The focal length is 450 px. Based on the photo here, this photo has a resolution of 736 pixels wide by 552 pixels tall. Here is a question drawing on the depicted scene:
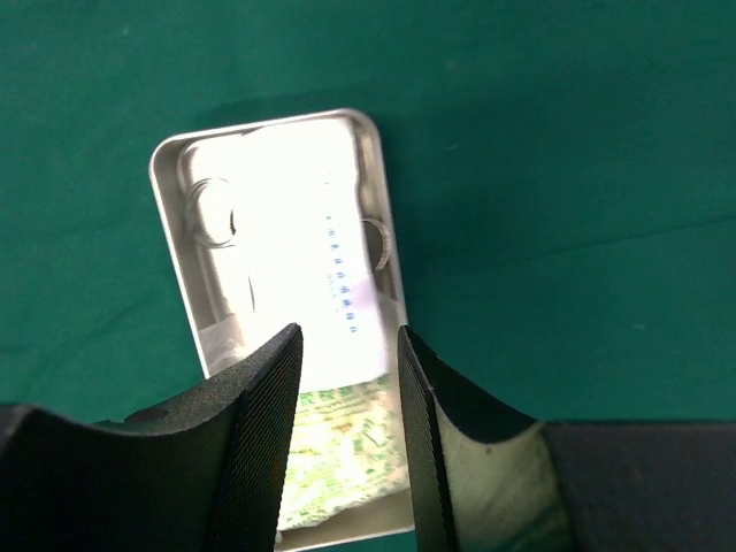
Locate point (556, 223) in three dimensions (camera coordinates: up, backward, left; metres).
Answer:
(0.027, -0.215, -0.091)

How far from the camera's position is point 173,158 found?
0.187 m

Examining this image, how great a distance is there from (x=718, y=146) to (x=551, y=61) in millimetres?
93

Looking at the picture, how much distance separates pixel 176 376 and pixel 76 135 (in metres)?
0.118

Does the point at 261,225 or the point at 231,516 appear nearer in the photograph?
the point at 231,516

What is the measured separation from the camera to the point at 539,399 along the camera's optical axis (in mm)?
240

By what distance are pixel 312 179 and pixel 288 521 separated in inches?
6.35

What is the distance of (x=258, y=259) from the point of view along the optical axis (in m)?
0.177

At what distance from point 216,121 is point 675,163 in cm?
21.2

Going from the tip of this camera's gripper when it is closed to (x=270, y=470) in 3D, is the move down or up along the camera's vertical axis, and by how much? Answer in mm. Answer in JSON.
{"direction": "down", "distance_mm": 26}

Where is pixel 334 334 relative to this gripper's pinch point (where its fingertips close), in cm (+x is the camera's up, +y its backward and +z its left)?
(-0.6, -4.3, 0.8)

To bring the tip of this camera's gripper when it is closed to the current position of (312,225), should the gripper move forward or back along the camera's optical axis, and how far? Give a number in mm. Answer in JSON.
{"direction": "forward", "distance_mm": 28}

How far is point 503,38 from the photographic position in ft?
0.629

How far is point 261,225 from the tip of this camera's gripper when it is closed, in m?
0.057

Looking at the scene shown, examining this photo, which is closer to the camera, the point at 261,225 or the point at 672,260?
the point at 261,225

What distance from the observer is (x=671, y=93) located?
0.203 metres

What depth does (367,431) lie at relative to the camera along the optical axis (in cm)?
20.9

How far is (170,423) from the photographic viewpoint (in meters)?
0.067

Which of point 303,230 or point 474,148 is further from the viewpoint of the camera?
point 474,148

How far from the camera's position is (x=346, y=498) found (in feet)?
0.704

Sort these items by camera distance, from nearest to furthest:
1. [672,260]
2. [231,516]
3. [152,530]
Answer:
[152,530] < [231,516] < [672,260]

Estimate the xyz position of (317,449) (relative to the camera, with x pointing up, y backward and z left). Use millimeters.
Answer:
(-79, -208, 22)

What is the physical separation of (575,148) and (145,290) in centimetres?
21.0

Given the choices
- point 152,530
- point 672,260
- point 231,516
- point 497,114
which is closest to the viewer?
point 152,530

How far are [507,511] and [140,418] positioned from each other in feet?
0.188

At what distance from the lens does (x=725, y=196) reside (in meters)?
0.217

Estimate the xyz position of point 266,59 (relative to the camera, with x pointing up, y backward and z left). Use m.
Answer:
(0.092, -0.187, 0.042)
